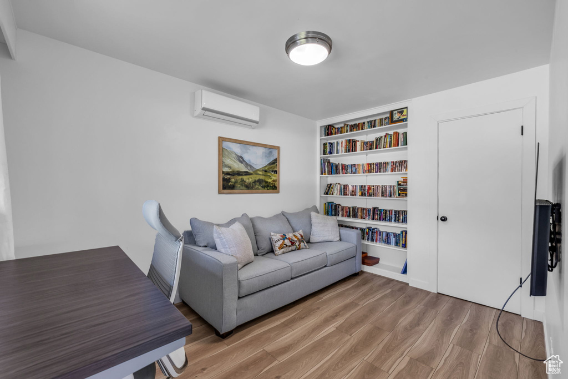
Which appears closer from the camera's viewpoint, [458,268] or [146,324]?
[146,324]

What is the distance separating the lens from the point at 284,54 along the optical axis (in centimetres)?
222

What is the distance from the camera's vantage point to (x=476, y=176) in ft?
9.21

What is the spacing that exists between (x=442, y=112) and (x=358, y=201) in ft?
5.76

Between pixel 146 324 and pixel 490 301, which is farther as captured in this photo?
pixel 490 301

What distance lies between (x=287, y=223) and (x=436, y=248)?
6.23 ft

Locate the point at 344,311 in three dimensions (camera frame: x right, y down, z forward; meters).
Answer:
(0.62, 1.26, 2.60)

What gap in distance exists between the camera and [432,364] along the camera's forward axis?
1.85 m

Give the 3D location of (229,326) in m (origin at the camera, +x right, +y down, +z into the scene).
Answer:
(-0.46, 1.15, 2.12)

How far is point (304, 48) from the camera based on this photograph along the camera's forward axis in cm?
198

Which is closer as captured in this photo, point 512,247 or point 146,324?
point 146,324

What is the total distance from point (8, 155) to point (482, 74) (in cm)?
430

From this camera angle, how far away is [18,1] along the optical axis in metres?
1.62

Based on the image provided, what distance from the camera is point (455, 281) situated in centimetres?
297

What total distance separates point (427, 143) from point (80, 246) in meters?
3.84

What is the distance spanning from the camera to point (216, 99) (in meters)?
2.81

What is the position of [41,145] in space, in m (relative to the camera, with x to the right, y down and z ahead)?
(-1.94, -0.36, 2.02)

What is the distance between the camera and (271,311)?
98.4 inches

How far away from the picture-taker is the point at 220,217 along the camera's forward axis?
124 inches

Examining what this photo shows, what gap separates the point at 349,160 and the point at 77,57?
3.66 m

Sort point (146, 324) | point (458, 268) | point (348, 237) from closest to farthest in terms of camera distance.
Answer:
1. point (146, 324)
2. point (458, 268)
3. point (348, 237)

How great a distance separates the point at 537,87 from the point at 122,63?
4.03 meters

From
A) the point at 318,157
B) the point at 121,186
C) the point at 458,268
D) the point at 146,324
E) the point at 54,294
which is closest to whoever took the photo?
the point at 146,324
